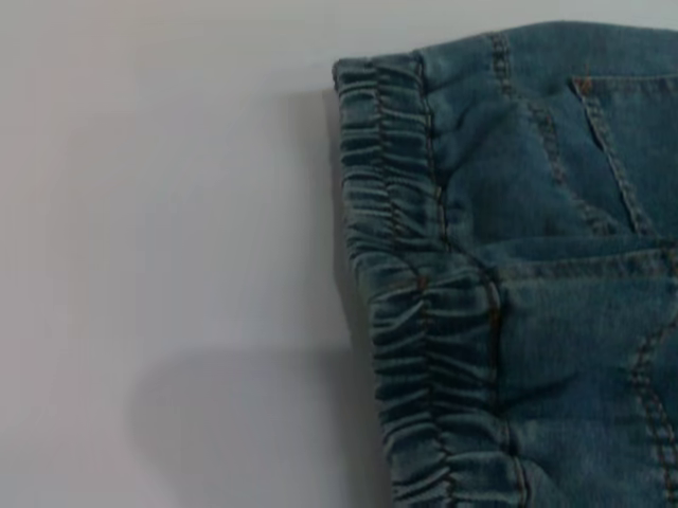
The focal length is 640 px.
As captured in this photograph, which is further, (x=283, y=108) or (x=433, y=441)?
(x=283, y=108)

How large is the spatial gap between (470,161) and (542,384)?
100mm

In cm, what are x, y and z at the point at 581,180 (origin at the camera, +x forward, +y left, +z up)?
(28.4, -10.9, 3.4)

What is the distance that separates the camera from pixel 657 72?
1.123ft

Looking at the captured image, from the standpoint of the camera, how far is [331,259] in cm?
25.7

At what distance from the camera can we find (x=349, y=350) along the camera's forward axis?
23.7cm

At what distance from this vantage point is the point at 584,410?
227 mm

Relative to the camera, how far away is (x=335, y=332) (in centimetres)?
24.0

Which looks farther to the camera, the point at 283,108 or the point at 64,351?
the point at 283,108

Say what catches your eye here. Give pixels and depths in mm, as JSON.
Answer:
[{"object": "gathered waist", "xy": [409, 318], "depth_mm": 229}]

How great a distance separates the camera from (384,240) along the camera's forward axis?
25.1 centimetres

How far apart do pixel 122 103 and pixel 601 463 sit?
0.239m

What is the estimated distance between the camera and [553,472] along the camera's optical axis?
0.215 meters

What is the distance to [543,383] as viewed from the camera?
22.7 centimetres

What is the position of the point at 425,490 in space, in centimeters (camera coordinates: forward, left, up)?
(20.7, -3.0, -7.4)

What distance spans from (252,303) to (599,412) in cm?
12.9

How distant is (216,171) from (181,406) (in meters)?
0.103
